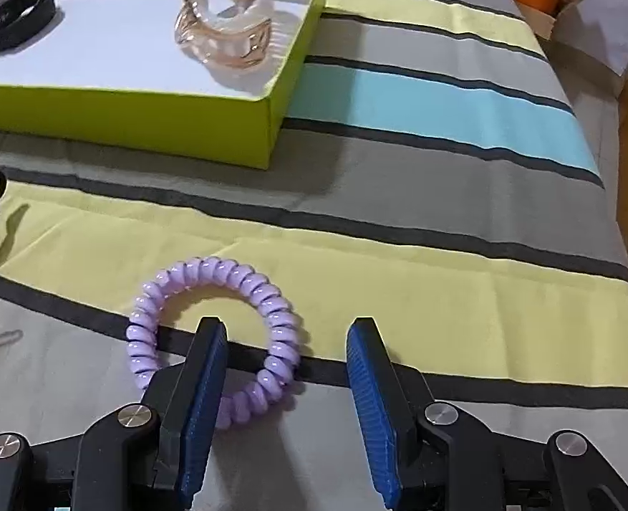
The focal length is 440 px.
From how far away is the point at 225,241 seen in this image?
5.81 inches

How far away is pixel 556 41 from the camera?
3.572 ft

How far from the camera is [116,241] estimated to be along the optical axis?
14.4cm

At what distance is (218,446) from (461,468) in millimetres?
72

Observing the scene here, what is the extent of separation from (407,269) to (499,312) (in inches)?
1.39

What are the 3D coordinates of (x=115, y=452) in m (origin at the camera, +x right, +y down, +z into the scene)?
(-0.033, 0.034, 0.064)

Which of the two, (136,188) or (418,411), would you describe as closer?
(418,411)

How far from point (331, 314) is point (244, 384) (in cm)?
3.4

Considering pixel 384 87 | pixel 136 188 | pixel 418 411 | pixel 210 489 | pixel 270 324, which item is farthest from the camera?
pixel 384 87

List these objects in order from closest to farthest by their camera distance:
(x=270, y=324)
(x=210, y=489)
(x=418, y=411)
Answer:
(x=418, y=411) → (x=210, y=489) → (x=270, y=324)

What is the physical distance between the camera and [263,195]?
6.25 inches

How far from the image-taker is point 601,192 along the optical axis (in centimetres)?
17.2

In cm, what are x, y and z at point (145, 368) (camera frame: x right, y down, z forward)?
(-4.8, 3.3, 11.8)

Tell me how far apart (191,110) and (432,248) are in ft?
0.319

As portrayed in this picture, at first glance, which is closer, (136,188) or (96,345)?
(96,345)

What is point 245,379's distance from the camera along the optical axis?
0.404 feet

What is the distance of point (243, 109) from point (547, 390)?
13.7 cm

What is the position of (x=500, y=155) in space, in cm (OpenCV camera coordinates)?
(8.3, -4.3, 17.8)

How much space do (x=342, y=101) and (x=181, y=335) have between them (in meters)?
0.124

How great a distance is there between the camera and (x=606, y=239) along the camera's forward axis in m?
0.158

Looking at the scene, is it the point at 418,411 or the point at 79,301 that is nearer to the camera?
the point at 418,411

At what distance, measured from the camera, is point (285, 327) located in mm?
127

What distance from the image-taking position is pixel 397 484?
0.065m
